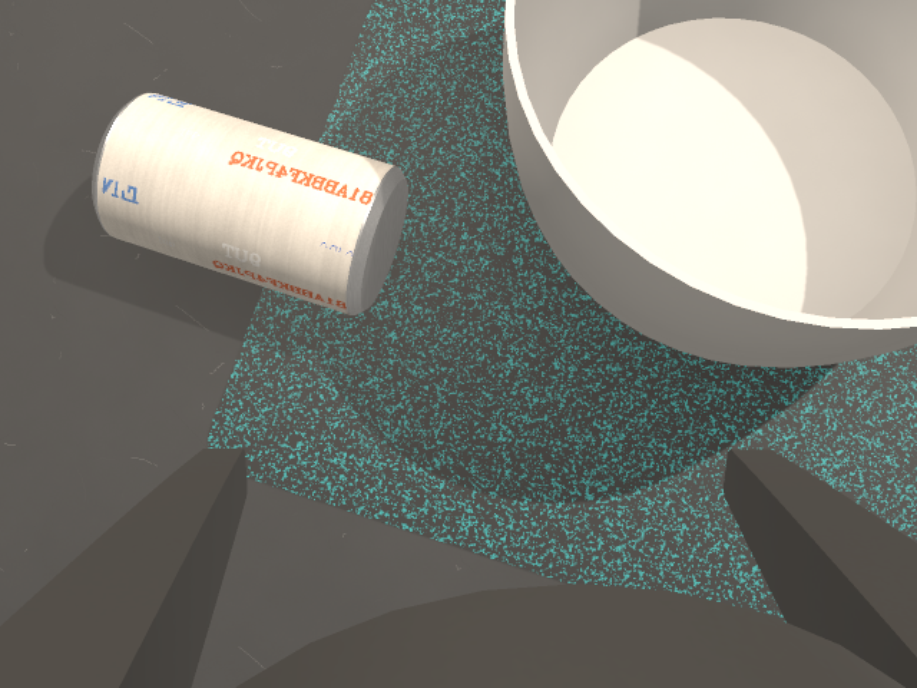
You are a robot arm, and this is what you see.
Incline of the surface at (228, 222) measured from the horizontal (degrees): 37
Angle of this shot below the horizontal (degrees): 75
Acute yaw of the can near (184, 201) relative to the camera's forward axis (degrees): 70
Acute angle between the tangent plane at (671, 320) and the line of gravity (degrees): 4
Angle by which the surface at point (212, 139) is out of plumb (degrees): 71
